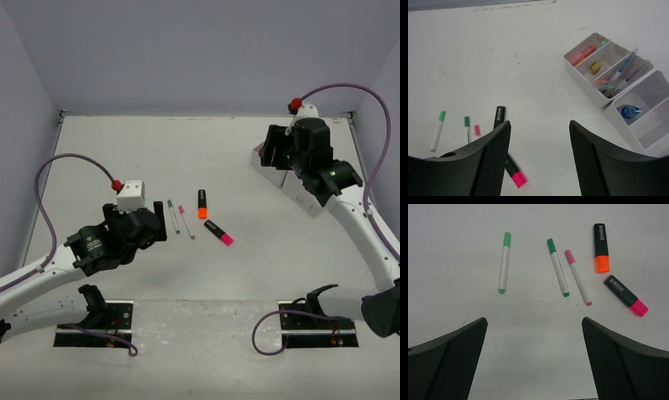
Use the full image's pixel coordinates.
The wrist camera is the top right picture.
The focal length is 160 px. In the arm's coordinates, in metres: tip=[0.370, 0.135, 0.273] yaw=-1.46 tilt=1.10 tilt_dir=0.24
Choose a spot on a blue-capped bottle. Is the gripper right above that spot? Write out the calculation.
Blue-capped bottle: pixel (630, 111)
Spot straight below the gripper: (567, 128)
Error right in the image ≈ 0.115 m
Error up in the image ≈ 0.022 m
Image right, in the arm's axes = (cos(yaw), sin(yaw)) = (cos(-1.46), sin(-1.46)) = (0.111, -0.994)
Image up, in the arm's axes = (-sin(yaw), cos(yaw)) = (0.994, 0.111)
Move = error right * image right + error up * image up = 0.115 * (0.111, -0.994) + 0.022 * (0.994, 0.111) = (0.035, -0.112) m
Target = tip + move = (0.370, 0.135) + (0.035, -0.112) = (0.405, 0.023) m
Length of the move = sqrt(0.035^2 + (-0.112)^2) = 0.117 m
Lined up (within 0.02 m)? 0.117 >= 0.02, so no
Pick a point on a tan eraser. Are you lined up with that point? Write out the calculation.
Tan eraser: pixel (595, 67)
Spot straight below the gripper: (567, 128)
Error right in the image ≈ 0.074 m
Error up in the image ≈ 0.139 m
Image right, in the arm's axes = (cos(yaw), sin(yaw)) = (cos(-1.46), sin(-1.46)) = (0.111, -0.994)
Image up, in the arm's axes = (-sin(yaw), cos(yaw)) = (0.994, 0.111)
Move = error right * image right + error up * image up = 0.074 * (0.111, -0.994) + 0.139 * (0.994, 0.111) = (0.146, -0.058) m
Target = tip + move = (0.370, 0.135) + (0.146, -0.058) = (0.516, 0.077) m
Length of the move = sqrt(0.146^2 + (-0.058)^2) = 0.157 m
Lined up (within 0.02 m)? 0.157 >= 0.02, so no
